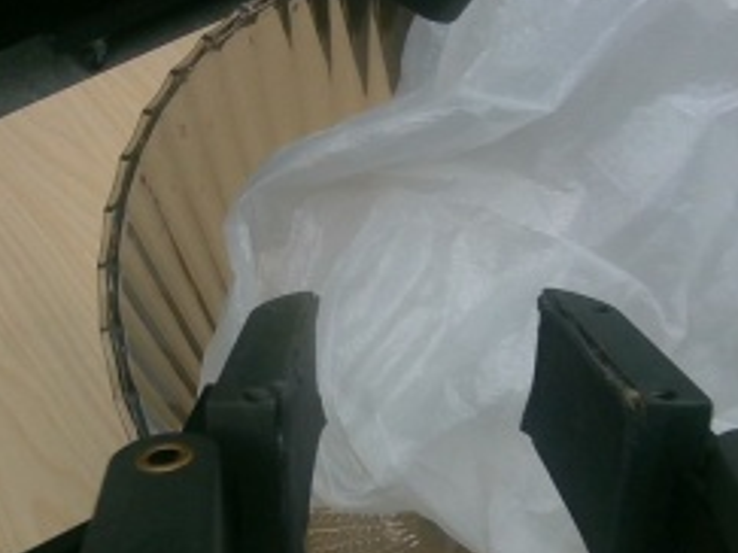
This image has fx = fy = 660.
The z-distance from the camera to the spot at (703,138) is 174 millimeters.
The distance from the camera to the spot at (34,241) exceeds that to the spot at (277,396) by 347 millimeters.
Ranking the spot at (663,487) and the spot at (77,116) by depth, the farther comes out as the spot at (77,116).
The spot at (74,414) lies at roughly 365 millimeters from the camera.
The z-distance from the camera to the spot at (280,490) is 79 millimeters.
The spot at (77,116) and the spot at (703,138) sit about 445 millimeters from each other.
